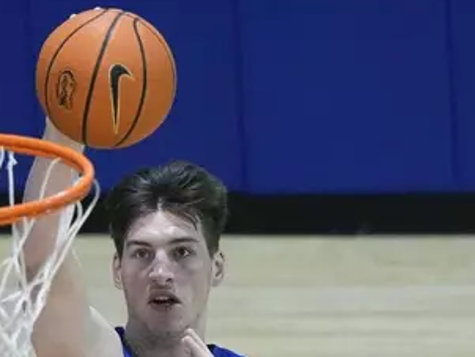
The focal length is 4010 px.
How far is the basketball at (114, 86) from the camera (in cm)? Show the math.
Edge pixels: (35, 78), (176, 78)
True size ≈ 25.5 cm
Size in the image = 176 - 35 = 141 px
Distance = focal length · true size / size in the image = 4010 · 25.5 / 141 = 725.2 cm
